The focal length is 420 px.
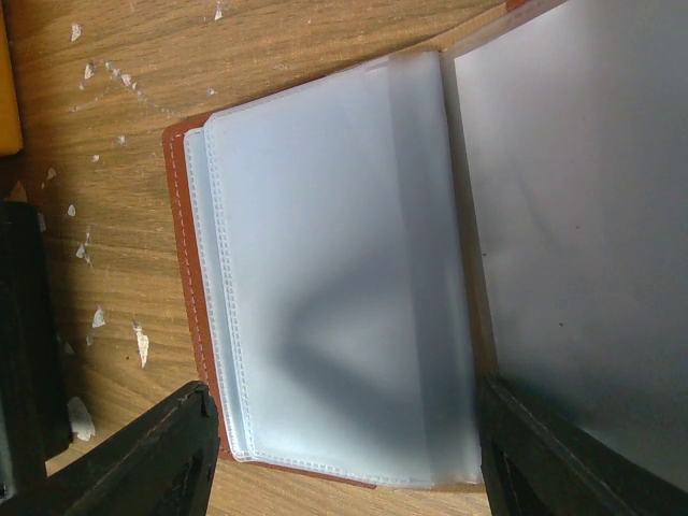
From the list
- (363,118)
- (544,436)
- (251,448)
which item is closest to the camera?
(544,436)

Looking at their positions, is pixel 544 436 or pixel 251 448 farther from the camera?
pixel 251 448

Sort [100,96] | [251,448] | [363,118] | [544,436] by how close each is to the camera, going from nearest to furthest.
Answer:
1. [544,436]
2. [363,118]
3. [251,448]
4. [100,96]

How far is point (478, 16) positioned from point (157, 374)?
14.4cm

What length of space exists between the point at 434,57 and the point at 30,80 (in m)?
0.161

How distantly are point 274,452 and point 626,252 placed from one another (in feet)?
0.314

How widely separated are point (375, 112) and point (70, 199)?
13.1 centimetres

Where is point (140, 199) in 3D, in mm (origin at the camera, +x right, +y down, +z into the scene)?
(-69, -20, 141)

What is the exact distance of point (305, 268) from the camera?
0.330 ft

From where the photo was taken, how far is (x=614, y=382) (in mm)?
81

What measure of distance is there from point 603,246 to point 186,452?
0.089 meters

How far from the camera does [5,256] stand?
14.9 centimetres

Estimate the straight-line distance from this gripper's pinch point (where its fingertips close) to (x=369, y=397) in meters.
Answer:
0.005

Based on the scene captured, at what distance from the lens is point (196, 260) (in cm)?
12.1

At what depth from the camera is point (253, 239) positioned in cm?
10.8

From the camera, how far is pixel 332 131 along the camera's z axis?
0.305ft

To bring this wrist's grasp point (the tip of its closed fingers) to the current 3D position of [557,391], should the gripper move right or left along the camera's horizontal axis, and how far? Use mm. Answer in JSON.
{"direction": "right", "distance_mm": 43}

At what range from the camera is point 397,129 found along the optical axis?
3.40 inches

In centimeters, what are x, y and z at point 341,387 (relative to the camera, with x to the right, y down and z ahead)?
(-0.1, 3.0, 10.0)

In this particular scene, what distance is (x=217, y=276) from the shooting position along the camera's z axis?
4.52 inches

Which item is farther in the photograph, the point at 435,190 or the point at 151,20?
the point at 151,20

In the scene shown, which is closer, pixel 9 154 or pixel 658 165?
pixel 658 165

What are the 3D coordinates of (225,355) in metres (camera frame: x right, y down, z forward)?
(-0.033, 0.026, 0.116)

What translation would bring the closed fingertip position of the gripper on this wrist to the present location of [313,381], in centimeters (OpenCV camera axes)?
(-0.8, -0.3, 0.8)

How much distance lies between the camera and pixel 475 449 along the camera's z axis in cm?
9.2

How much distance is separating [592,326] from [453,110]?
0.052 meters

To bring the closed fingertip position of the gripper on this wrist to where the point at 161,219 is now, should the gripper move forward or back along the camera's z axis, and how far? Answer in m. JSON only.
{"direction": "forward", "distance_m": 0.042}
